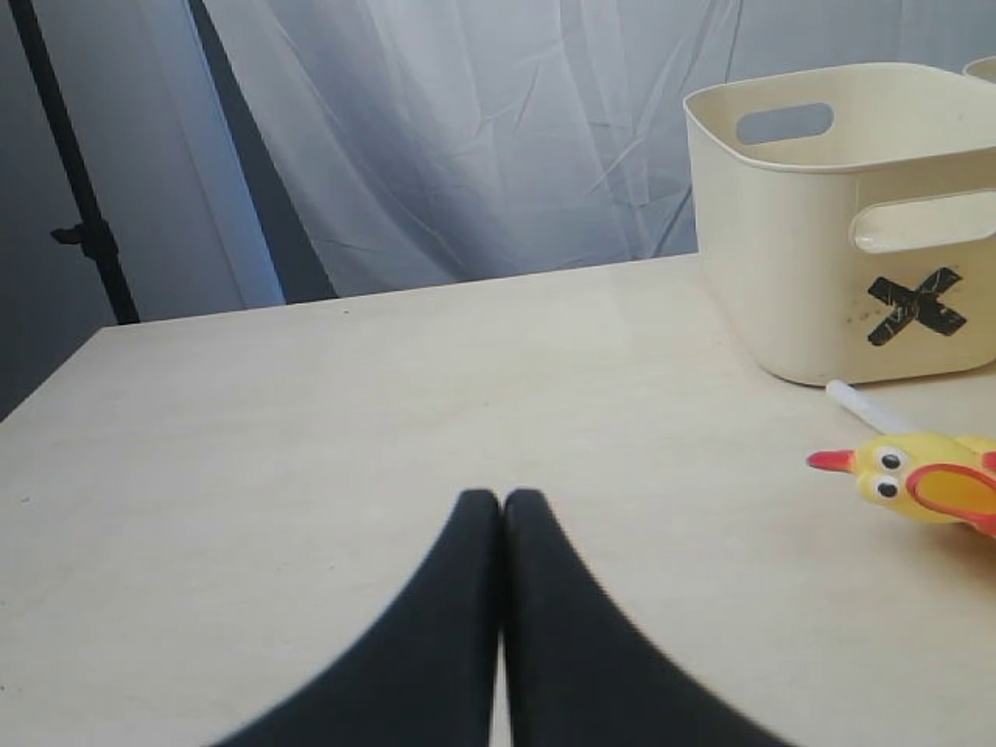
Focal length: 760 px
The estimated depth of the thin white stick from the camera is 0.437 m.
The horizontal offset in the image from the tool tip to the thin white stick is 0.213 m to the right.
